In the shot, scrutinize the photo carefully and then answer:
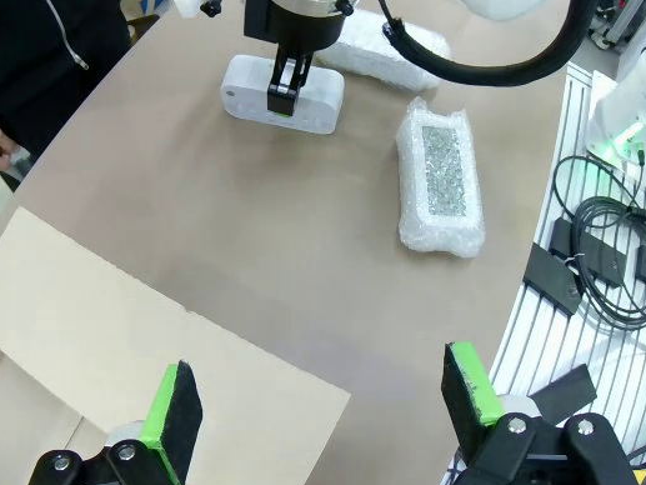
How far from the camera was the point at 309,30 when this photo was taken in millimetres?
340

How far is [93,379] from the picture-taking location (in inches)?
12.24

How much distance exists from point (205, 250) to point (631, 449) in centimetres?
70.7

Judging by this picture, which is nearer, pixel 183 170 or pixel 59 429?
pixel 59 429

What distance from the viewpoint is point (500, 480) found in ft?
0.243

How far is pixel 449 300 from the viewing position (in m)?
0.479

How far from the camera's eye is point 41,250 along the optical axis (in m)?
0.344

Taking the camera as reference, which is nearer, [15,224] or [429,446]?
[15,224]

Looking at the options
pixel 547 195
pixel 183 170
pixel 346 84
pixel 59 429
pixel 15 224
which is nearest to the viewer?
pixel 15 224

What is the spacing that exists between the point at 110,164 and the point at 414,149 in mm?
357

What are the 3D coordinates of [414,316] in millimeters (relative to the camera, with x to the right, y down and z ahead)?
(98, 79, 469)

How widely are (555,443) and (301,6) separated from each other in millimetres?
324

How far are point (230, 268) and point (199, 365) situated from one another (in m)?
0.159

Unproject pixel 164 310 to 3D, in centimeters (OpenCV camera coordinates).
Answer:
(-12.4, 5.3, 33.5)

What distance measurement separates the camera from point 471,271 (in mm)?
493

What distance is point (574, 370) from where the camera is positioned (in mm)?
584

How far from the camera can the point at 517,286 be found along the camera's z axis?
0.493 m

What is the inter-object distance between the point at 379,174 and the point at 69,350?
38.1 centimetres

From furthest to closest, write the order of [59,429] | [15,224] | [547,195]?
[547,195] → [59,429] → [15,224]

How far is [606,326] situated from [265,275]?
0.552m

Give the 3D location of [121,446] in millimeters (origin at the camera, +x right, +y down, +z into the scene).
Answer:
(-45, 46, 88)

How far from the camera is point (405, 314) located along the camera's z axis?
46.9 centimetres

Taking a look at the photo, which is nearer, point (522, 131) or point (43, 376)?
point (43, 376)
